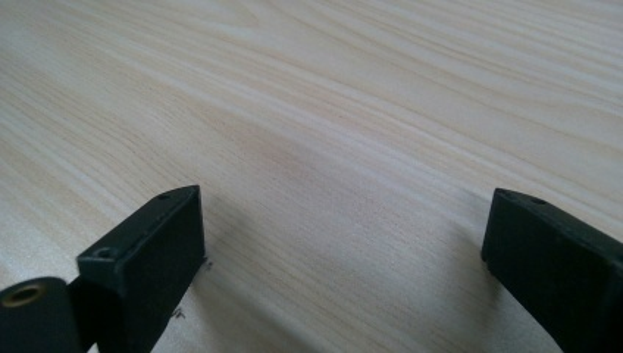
The camera sees the spot at pixel 393,55 at a depth of 145 millimeters.
Of the spot at pixel 371,44 and the spot at pixel 83,249, the one with the larger depth is the spot at pixel 371,44.
Comparing how far the spot at pixel 93,119 and the spot at pixel 409,312 are from the camera, the farther is the spot at pixel 93,119.
The camera is separated from the spot at pixel 382,153 by 121 millimeters.
The Euclidean distance from the spot at pixel 371,44 to the spot at pixel 382,153 measures 59 millimeters.
As the crow flies, the spot at pixel 83,249 to the spot at pixel 409,312 is 104 millimeters.
